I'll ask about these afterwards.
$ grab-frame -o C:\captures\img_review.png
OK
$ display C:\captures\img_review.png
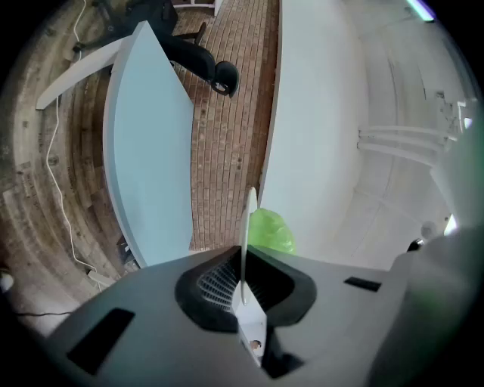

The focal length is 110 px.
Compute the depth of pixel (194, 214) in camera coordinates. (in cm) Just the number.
108.5
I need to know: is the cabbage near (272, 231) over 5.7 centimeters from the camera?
yes
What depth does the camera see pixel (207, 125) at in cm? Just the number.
83.1
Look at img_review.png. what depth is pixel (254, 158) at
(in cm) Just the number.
101.3
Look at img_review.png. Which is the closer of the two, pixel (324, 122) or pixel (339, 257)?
pixel (324, 122)
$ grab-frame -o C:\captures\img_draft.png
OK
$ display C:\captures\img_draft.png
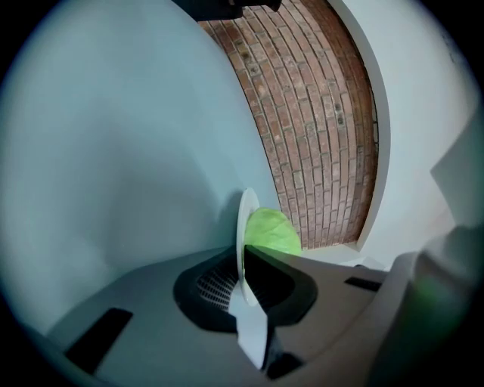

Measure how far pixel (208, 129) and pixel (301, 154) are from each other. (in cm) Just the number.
56.5
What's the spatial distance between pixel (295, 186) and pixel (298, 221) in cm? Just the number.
30.3
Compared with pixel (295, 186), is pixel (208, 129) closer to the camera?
yes
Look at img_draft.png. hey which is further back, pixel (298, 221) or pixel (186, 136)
pixel (298, 221)
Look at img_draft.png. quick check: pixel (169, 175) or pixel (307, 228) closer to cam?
pixel (169, 175)
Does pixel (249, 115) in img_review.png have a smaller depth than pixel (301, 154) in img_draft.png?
no
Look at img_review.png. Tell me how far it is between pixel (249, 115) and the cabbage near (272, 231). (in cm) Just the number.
102.3
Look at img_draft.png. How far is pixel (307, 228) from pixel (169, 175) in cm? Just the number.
95.4
